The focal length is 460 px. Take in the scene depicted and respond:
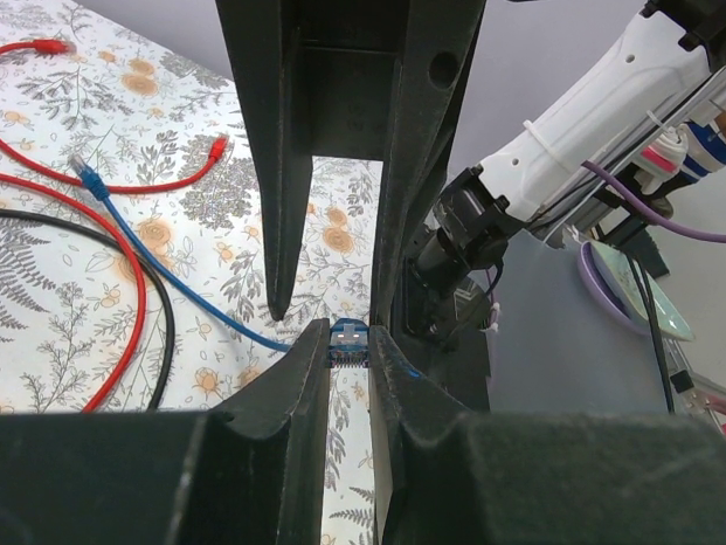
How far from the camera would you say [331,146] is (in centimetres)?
18.7

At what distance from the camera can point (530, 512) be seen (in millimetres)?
30

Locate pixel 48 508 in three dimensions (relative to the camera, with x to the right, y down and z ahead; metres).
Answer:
(-0.021, 0.015, 0.029)

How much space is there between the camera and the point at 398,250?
143mm

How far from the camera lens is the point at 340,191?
60.5 cm

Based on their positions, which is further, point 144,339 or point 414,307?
point 414,307

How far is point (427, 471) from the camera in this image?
4.7cm

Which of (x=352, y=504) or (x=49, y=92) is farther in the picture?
(x=49, y=92)

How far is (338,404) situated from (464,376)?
0.538 feet

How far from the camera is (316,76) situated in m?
0.160

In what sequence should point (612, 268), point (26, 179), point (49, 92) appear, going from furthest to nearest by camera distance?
point (612, 268), point (49, 92), point (26, 179)

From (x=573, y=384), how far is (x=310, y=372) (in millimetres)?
574

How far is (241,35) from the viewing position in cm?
12.7

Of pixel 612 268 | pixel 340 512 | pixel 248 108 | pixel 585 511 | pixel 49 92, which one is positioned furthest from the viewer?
pixel 612 268

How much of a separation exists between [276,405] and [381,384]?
2.3 cm

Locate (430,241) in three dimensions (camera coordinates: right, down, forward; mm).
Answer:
(79, -36, 540)

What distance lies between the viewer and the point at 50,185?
39.4 centimetres

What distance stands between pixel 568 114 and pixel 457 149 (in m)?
0.369

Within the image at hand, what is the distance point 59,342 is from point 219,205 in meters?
0.213

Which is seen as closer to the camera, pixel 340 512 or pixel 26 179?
pixel 340 512

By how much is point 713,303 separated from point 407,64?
266.6 centimetres

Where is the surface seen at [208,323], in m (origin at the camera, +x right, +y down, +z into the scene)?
(-0.131, 0.043, 0.385)

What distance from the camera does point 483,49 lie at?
2.130 feet
